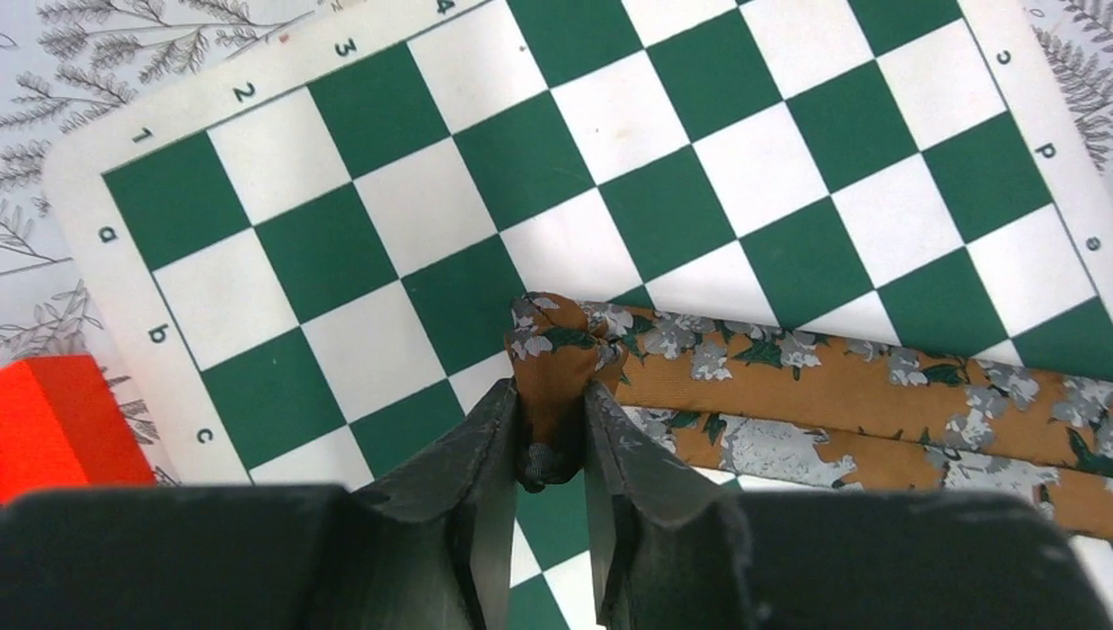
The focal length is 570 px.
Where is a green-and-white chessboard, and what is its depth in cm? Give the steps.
Position in the image: (794, 163)
Edges: (89, 283), (1077, 140)
Size in pixels = sqrt((1077 - 89)**2 + (283 - 140)**2) = 998 px
Real size ~ 35.0 cm
Distance = focal length * real size / size in pixels = 570 * 35.0 / 998 = 20.0 cm
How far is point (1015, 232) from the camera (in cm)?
20.1
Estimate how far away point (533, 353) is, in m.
0.13
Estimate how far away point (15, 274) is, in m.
0.19
